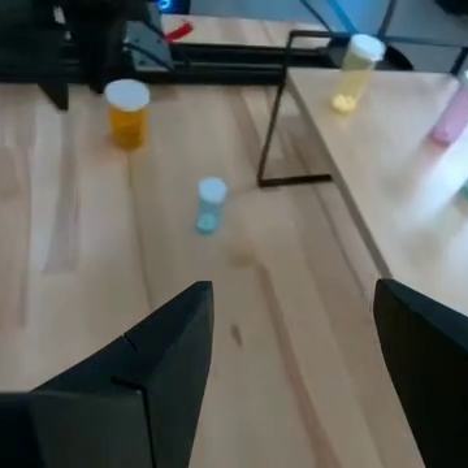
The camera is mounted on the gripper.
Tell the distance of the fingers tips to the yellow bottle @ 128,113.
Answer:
40 cm
